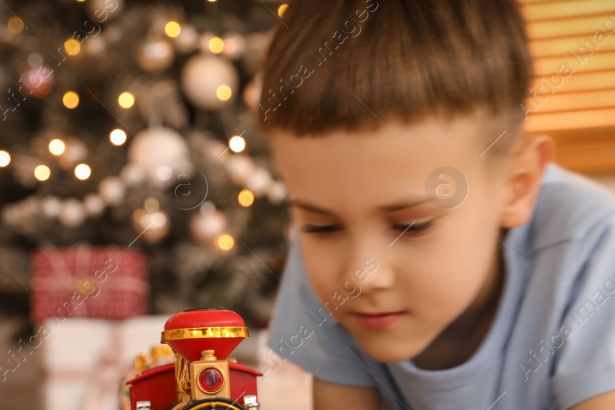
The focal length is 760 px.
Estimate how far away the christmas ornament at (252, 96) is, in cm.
268.9
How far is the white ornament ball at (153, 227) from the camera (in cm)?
272.7
